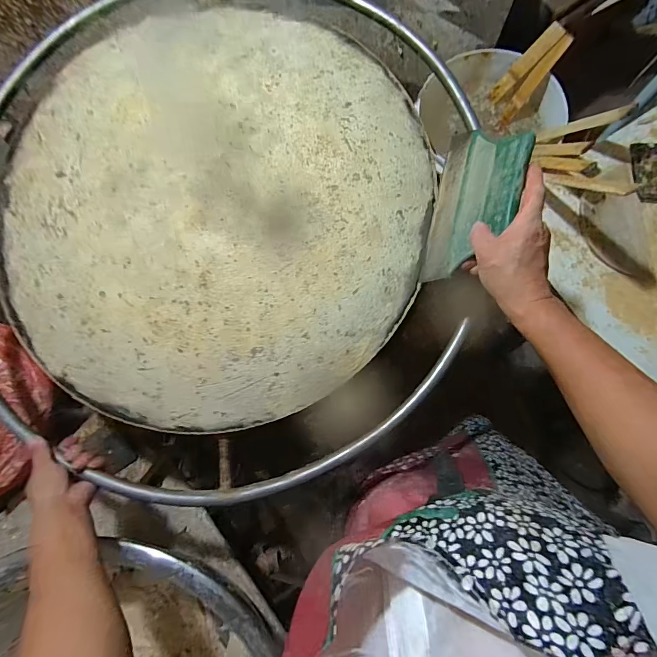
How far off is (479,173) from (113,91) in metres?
0.56

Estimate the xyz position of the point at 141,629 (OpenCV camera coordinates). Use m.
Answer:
(-0.312, 0.500, 0.642)

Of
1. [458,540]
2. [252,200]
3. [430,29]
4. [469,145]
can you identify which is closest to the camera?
[458,540]

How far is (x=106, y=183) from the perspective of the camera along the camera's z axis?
1.760ft

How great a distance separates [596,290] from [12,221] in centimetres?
94.0

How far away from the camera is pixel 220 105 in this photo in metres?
0.54

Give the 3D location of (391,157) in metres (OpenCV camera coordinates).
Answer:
(0.090, -0.244, 0.520)

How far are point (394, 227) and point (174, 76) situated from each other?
40.6 centimetres

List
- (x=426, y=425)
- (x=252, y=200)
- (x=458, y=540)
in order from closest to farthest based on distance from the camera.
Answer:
(x=458, y=540) < (x=252, y=200) < (x=426, y=425)

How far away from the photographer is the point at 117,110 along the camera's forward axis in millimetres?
556

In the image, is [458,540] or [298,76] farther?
[298,76]

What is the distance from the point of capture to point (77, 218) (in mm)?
538

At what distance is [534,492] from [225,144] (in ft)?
2.02

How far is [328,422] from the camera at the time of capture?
102.8 cm

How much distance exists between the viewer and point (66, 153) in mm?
550

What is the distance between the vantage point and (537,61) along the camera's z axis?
700 millimetres

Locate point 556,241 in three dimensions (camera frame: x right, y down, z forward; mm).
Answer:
(407, -157, 656)

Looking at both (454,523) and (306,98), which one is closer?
(454,523)

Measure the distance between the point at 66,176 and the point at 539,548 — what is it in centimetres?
70.1

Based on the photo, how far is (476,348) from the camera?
1158mm

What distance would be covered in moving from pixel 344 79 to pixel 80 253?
0.46 meters

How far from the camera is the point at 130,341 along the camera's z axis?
50.9 centimetres

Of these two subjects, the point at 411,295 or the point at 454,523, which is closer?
the point at 454,523
